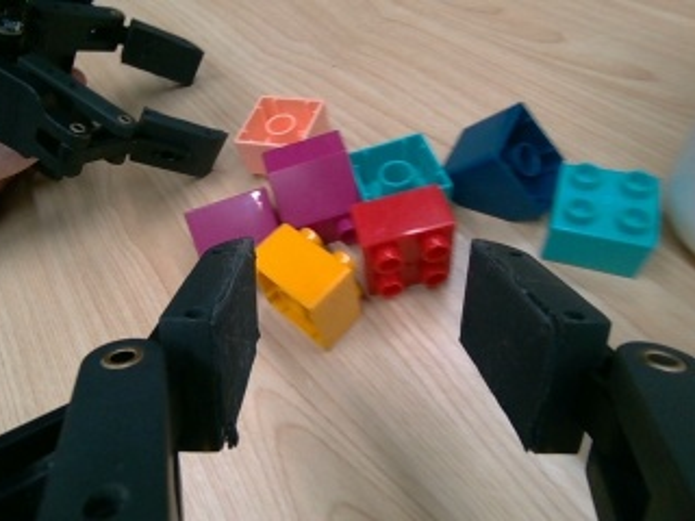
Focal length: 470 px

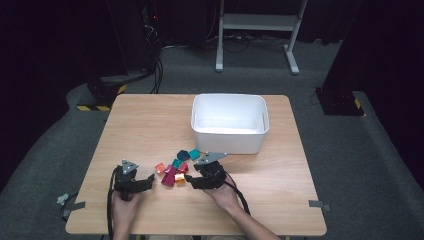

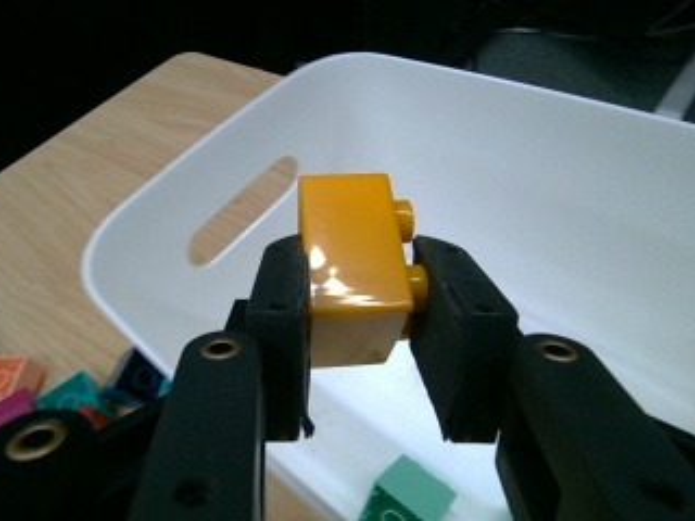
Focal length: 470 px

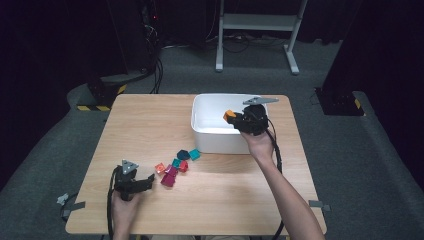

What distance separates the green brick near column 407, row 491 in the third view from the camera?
21.5 cm
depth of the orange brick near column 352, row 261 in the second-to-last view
10.1 cm
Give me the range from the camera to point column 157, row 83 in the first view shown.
27.9 cm
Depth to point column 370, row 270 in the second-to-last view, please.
9.9 cm
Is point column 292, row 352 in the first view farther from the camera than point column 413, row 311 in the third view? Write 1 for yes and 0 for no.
1
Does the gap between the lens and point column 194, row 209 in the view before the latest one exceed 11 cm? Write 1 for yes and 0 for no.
1
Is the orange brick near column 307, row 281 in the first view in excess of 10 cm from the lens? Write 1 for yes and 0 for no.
1
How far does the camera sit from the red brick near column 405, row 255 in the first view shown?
16.0 cm
